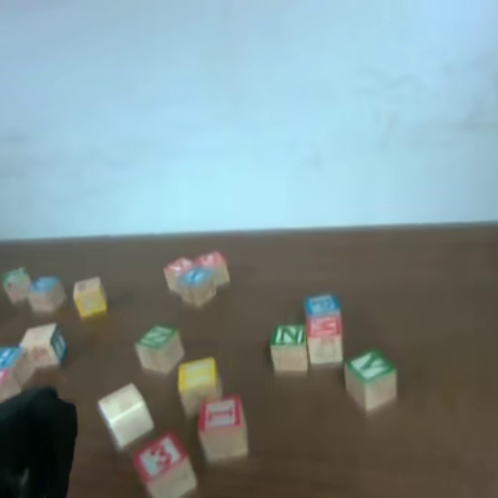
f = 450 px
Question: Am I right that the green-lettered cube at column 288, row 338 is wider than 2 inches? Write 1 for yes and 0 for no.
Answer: 0

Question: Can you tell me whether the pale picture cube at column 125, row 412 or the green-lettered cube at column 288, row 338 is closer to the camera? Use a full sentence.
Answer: In this photo, of the pale picture cube at column 125, row 412 and the green-lettered cube at column 288, row 338, the one closer to the camera is the pale picture cube.

